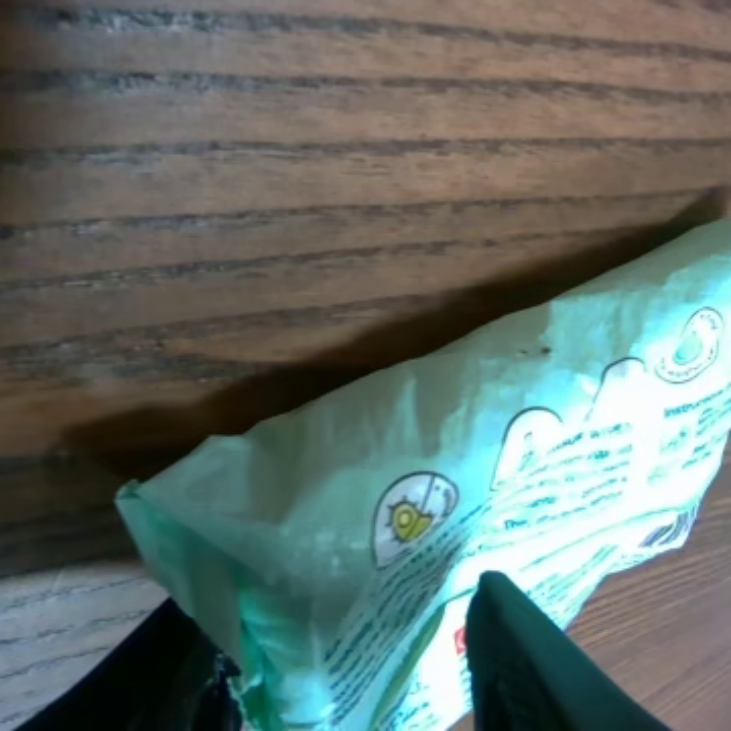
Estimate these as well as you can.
Question: What's the distance from my viewpoint to the pale green packet seen at (512, 455)? Answer in metres. Number only.
Answer: 0.090

Question: Operator check: the pale green packet seen at (512, 455) left or right of TCP?
Answer: right

Question: In the wrist-mounted camera's frame, is an up or a down shift needed to point at the pale green packet seen at (512, 455)?
Answer: up

